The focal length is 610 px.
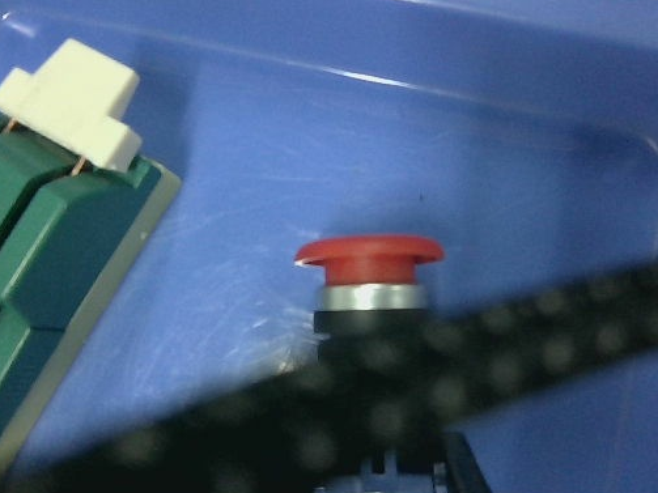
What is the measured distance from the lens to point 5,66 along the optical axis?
0.631ft

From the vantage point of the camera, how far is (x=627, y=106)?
166 mm

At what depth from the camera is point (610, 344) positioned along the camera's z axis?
0.161 m

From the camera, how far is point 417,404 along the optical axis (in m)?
0.146

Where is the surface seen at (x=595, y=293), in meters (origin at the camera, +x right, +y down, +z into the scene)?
(0.073, 0.013, 0.165)

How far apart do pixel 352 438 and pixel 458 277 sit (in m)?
0.058

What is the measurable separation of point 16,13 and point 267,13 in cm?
8.4

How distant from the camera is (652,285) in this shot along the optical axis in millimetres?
162

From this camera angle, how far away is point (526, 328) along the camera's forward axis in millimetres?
163

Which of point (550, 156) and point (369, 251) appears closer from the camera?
point (369, 251)

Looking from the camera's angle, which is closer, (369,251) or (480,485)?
(480,485)

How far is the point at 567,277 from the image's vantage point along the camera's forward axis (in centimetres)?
16.9

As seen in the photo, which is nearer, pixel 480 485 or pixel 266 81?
pixel 480 485

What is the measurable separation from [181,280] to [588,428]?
4.78 inches

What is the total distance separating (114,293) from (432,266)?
93 mm

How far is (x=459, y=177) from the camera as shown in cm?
17.6

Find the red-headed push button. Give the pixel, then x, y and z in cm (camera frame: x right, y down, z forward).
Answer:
[372,279], at (1.0, 0.8, 14.7)

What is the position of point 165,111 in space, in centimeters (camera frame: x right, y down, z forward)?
(-5.0, -4.1, 18.7)
